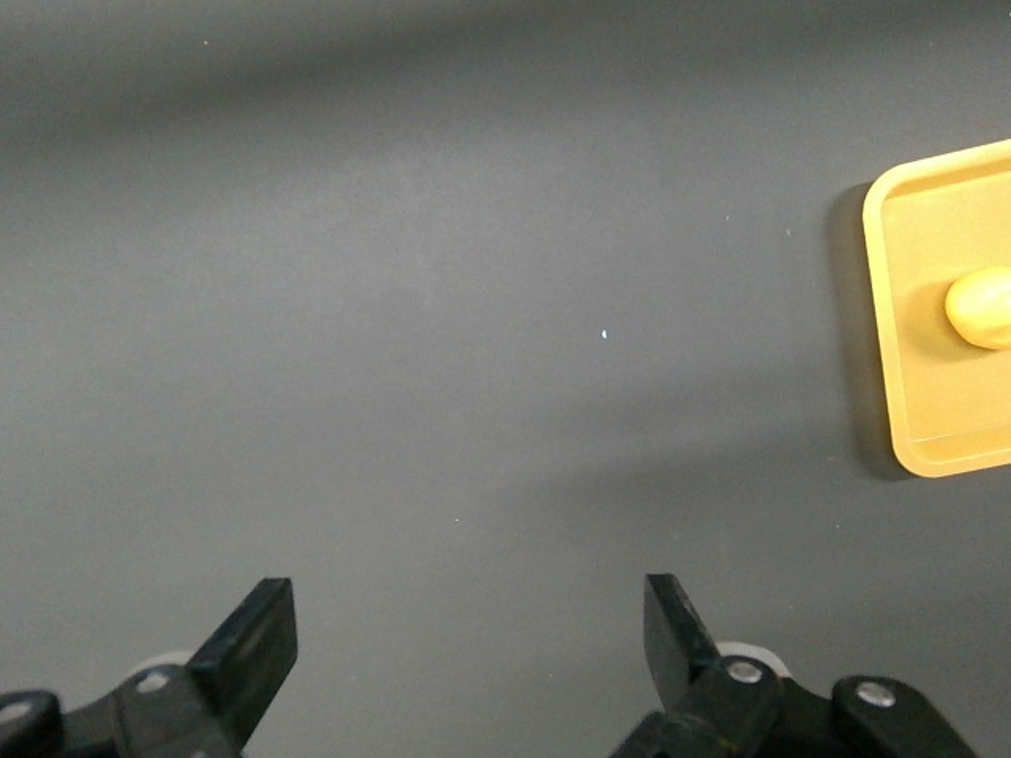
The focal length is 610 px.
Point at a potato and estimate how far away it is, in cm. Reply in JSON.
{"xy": [988, 307], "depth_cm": 48.3}
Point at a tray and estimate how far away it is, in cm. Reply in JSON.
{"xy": [901, 348], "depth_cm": 52.7}
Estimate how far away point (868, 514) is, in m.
0.556
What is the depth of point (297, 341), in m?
0.554
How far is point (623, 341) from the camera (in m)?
0.541
